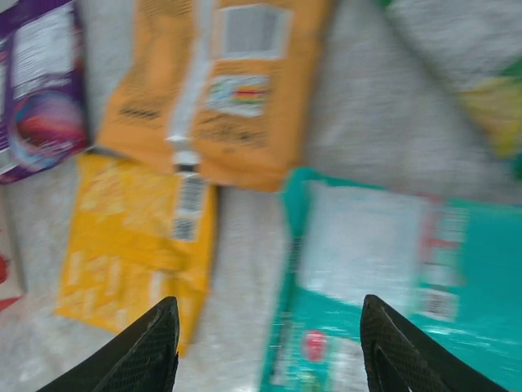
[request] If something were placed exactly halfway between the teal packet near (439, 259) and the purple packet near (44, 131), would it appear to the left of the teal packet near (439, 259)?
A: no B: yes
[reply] B
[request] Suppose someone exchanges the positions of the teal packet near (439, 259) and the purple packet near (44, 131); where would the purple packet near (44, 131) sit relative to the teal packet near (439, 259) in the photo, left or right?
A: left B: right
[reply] B
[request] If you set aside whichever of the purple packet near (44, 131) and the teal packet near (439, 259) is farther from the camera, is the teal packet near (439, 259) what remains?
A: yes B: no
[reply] A
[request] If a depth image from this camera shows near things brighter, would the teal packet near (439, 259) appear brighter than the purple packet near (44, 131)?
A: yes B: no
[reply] A
